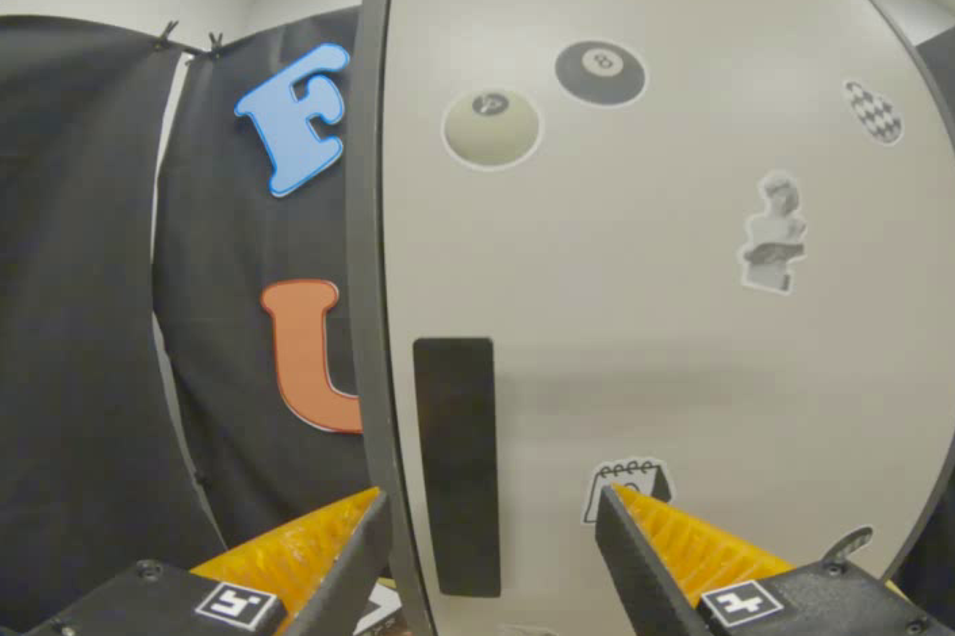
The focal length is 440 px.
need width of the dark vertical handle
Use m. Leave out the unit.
0.034
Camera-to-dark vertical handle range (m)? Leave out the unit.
0.190
